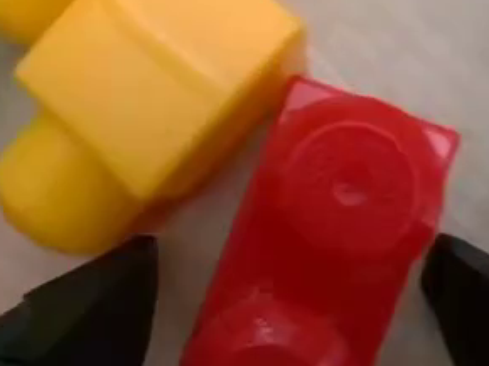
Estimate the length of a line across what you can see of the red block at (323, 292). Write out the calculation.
Actual span ≈ 2.6 cm
Endpoints: (223, 253), (389, 318)
Apparent span = √((389 - 223)² + (318 - 253)²) = 178 px
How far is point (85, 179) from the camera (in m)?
0.09
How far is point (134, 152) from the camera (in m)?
0.08
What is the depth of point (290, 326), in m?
0.07
